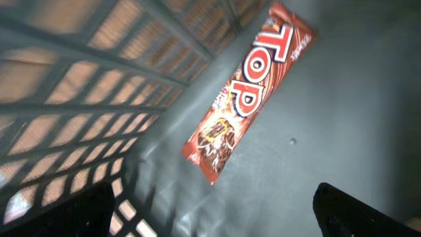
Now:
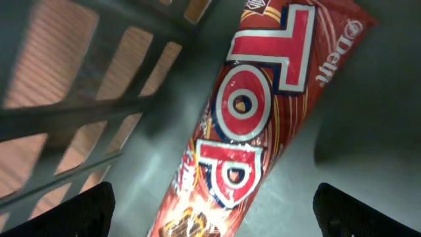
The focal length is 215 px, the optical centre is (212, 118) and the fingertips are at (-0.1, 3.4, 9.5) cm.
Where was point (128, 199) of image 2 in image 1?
[180, 119]
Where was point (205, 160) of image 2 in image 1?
[234, 90]
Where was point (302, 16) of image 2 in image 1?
[288, 30]
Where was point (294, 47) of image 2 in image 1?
[283, 42]
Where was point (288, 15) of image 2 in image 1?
[282, 29]
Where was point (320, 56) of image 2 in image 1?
[293, 47]
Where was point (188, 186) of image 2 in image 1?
[222, 105]
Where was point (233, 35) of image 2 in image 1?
[257, 33]
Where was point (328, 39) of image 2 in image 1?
[297, 41]
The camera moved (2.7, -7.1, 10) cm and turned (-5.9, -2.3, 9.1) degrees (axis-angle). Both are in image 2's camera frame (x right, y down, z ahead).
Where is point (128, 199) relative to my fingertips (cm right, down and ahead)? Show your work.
Match in image 1: (180, 119)
Lens distortion: small
Without the rotation = (180, 119) rotated by (5.9, 2.3, -9.1) degrees = (187, 101)
Parallax in y = 101 - 199 = -98 px
Pixels from centre = 101 - 118 = -17 px
Depth = (focal length · move down - pixels from centre · move ahead) / parallax = (215 · (-7.1) - (-17) · 10) / (-98) = (-1526.5 - (-170)) / (-98) = -1356.5 / (-98) = 13.8 cm
Right of the camera = (x - centre x) · depth / focal length = (128 - 212) · 13.8 / 215 = -5.4 cm
Down from the camera = (y - centre y) · depth / focal length = (199 - 118) · 13.8 / 215 = 5.2 cm
From the fingertips = (right, down, depth) - fingertips = (-5.4, 5.2, 13.8) - (-0.1, 3.4, 9.5) = (-5.3, 1.8, 4.3) cm
Between the fingers? no
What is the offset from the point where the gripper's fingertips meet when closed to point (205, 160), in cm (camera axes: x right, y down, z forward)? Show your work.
Match in image 1: (234, 90)
Lens distortion: small
Without the rotation = (234, 90) rotated by (5.9, 2.3, -9.1) degrees = (237, 63)
Parallax in y = 63 - 160 = -97 px
Pixels from centre = 63 - 118 = -55 px
Depth = (focal length · move down - pixels from centre · move ahead) / parallax = (215 · (-7.1) - (-55) · 10) / (-97) = (-1526.5 - (-550)) / (-97) = -976.5 / (-97) = 10.1 cm
Right of the camera = (x - centre x) · depth / focal length = (205 - 212) · 10.1 / 215 = -0.3 cm
Down from the camera = (y - centre y) · depth / focal length = (160 - 118) · 10.1 / 215 = 2.0 cm
From the fingertips = (right, down, depth) - fingertips = (-0.3, 2.0, 10.1) - (-0.1, 3.4, 9.5) = (-0.2, -1.4, 0.6) cm
Between the fingers? maybe
